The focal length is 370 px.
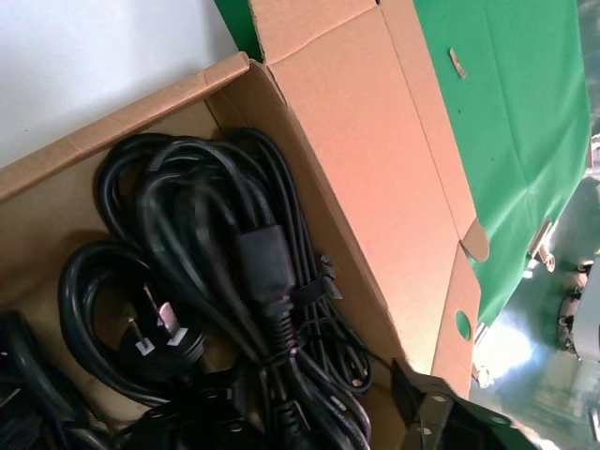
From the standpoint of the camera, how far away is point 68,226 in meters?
0.16

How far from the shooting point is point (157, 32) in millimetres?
182

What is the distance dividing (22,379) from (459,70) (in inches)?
15.98

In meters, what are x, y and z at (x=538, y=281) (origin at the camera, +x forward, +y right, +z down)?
(2.465, 1.602, 0.368)

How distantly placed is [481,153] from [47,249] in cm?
40.3

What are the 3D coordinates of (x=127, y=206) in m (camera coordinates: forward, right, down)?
(0.171, -0.082, -0.010)

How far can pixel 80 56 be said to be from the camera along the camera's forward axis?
16.3 centimetres

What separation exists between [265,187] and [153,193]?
2.45 inches

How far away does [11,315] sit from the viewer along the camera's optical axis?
0.449ft

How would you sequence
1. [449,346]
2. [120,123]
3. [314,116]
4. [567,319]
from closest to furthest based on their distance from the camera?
1. [120,123]
2. [314,116]
3. [449,346]
4. [567,319]

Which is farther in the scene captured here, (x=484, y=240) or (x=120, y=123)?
(x=484, y=240)

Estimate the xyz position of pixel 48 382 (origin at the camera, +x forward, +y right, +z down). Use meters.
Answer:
(0.132, -0.092, 0.056)

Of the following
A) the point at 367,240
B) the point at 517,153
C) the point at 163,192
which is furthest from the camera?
the point at 517,153

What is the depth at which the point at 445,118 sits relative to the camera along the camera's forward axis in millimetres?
349

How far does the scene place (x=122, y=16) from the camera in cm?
17.2

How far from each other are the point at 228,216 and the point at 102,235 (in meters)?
0.06

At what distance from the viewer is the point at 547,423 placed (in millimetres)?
2762

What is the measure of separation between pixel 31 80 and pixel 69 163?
0.06 metres

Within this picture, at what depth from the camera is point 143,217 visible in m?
0.15

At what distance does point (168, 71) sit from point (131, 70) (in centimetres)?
1.8

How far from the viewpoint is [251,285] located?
0.16m

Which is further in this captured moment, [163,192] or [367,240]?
[367,240]

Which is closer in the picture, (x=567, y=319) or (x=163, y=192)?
(x=163, y=192)
